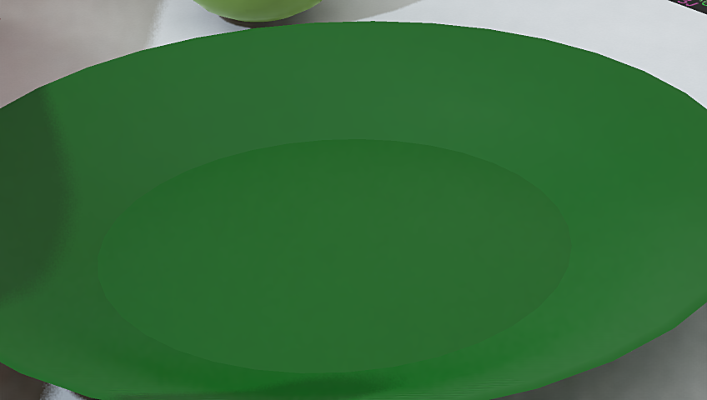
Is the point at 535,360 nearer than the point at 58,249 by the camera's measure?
Yes

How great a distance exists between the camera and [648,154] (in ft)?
1.522

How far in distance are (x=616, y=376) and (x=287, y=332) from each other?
0.083 m

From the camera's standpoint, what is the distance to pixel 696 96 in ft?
1.758

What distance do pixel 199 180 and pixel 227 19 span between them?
5.65 inches

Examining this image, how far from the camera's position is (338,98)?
1.709 ft

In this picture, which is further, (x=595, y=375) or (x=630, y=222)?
(x=630, y=222)

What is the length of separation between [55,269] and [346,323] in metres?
0.083

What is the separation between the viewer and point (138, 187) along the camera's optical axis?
48.2 cm

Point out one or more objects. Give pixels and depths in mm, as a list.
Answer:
- plate (347, 216): 463 mm

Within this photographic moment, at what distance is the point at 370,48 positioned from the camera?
0.533 meters

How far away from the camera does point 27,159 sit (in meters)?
0.475

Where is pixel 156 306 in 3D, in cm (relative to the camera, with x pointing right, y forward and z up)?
(-5.2, 42.3, -2.8)

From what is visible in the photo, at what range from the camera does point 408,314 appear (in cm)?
41.4

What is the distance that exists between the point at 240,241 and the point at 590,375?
0.112 m

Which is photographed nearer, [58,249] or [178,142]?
[58,249]

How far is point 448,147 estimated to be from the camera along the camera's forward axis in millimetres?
499

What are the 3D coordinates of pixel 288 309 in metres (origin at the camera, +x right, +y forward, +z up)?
(-0.017, 0.419, -0.029)
